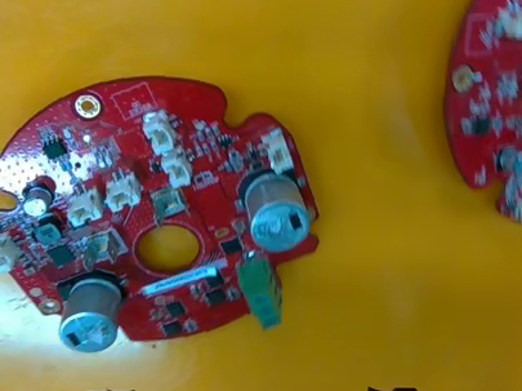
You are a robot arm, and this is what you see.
If the ratio of the length of the circuit board near 84,183 to the length of the silver cylindrical component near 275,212 were reported as less than 1, would that be an error?
yes
When carrying the circuit board near 84,183 past obstacles, does the arm need less clearance than with the silver cylindrical component?
no
